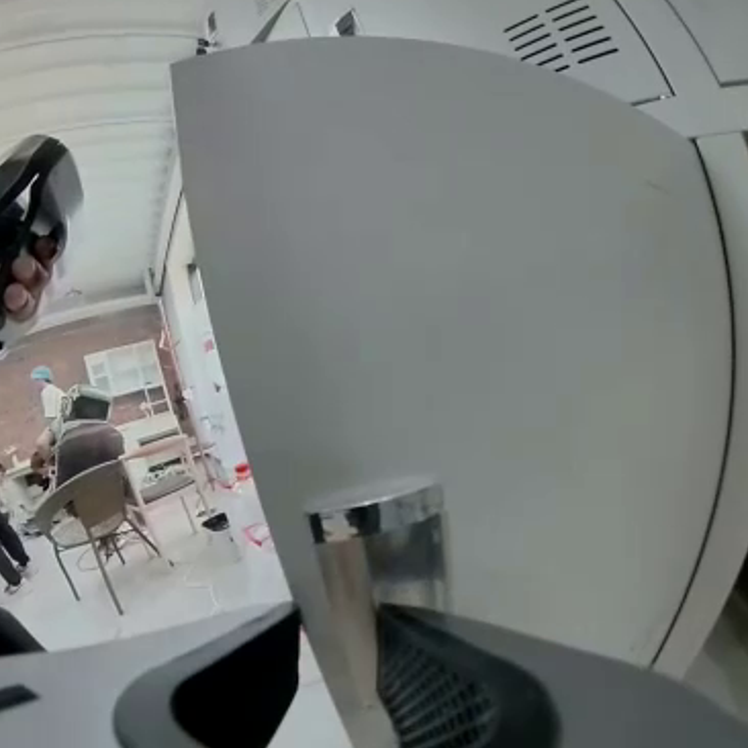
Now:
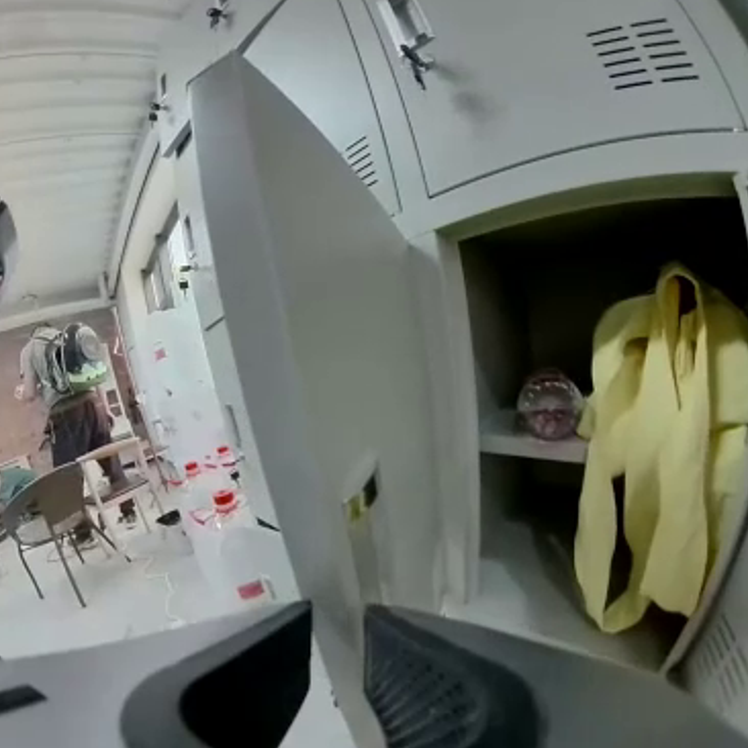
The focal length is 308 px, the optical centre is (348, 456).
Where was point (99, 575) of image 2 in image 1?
[138, 580]
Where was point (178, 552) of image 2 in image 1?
[225, 559]
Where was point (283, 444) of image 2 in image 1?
moved
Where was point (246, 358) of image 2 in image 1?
moved
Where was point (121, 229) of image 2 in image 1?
[165, 223]
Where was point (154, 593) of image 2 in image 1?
[197, 605]
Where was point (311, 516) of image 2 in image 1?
moved
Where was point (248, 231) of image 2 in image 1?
moved
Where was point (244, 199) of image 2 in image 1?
moved
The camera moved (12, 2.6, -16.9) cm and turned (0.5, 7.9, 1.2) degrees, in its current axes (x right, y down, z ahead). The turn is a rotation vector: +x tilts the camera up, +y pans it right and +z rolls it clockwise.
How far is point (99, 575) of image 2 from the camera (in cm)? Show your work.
Same point in image 1: (138, 580)
Lens distortion: too large to triangulate
Depth by eye ~ 148.0 cm
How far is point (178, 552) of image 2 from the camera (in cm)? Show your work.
Same point in image 1: (225, 559)
Lens distortion: too large to triangulate
Depth by eye ~ 162.0 cm
